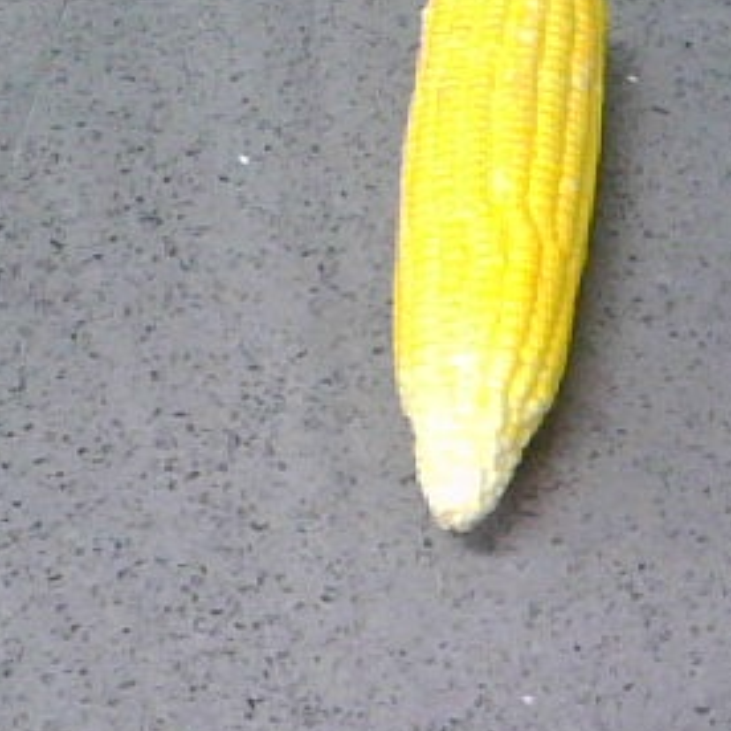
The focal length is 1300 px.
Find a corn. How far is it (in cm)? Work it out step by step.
Position in the image: (504, 125)
Edges: (402, 219), (586, 240)
Size in pixels = √((586 − 402)² + (240 − 219)²) = 185 px
Real size ≈ 4.5 cm
Distance from the camera = focal length × real size ÷ size in pixels = 1300 × 4.5 ÷ 185 = 31.6 cm
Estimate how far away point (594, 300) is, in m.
0.351
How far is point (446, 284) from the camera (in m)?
0.300
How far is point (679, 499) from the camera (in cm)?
31.7
